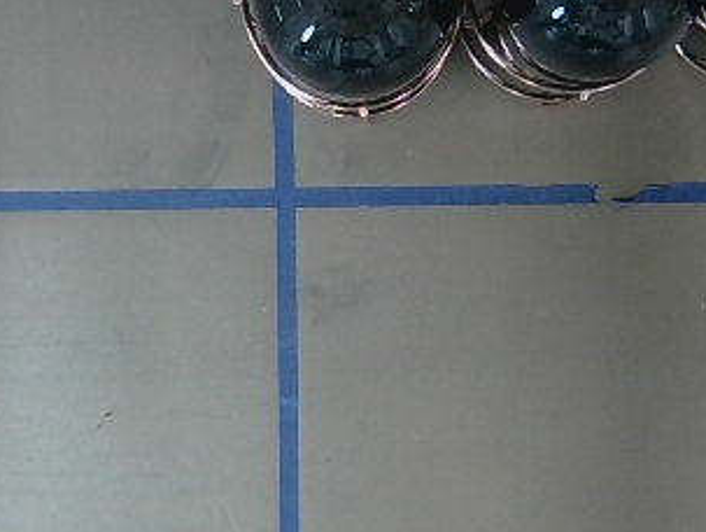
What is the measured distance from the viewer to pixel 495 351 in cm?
54.1

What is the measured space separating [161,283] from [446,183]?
5.97 inches

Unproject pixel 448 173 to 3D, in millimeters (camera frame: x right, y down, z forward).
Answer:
(47, -46, 534)

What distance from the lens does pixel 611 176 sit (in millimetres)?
530

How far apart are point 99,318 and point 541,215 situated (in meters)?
0.23

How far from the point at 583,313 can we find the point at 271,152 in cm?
17.5

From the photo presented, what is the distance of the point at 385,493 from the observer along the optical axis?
0.55 metres

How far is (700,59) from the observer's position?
0.52 m

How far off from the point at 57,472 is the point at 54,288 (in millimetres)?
96

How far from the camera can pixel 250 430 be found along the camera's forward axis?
21.67 inches

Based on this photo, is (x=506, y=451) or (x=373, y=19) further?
(x=506, y=451)

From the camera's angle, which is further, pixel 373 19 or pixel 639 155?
pixel 639 155

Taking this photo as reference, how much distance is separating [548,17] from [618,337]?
216mm

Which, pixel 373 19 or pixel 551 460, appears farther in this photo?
pixel 551 460

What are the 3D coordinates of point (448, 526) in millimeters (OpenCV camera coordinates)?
(49, 133, 550)

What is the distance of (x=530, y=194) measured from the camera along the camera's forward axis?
0.53m

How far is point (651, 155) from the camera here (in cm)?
52.8

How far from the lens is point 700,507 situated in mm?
542

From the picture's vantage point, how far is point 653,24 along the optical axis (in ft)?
1.20

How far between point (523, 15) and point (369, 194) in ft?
0.57

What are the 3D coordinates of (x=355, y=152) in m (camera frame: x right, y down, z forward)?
(0.001, -0.056, 0.535)
